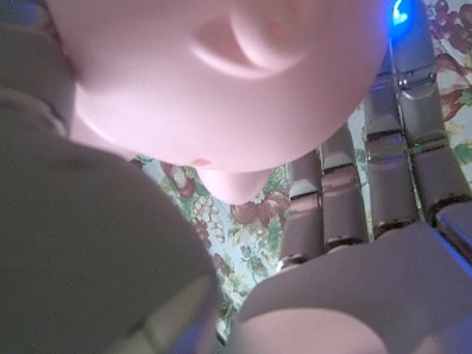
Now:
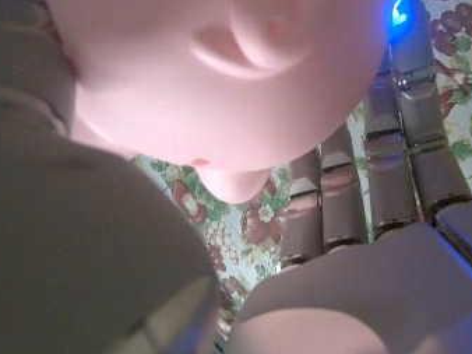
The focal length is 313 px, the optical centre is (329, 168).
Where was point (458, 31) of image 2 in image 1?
out of view
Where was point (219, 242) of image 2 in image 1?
[206, 219]
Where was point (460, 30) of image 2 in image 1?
out of view
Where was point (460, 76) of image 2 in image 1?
out of view
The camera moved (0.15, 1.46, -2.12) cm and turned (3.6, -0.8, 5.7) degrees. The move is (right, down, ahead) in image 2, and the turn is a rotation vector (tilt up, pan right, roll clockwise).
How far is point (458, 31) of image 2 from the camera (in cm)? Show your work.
In image 1: out of view, so can't triangulate
Depth ≈ 46.4 cm
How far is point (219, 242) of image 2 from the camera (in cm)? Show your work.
In image 1: (206, 219)
Lens distortion: small, but non-square pixels can throw off triangulation
Depth ≈ 62.8 cm
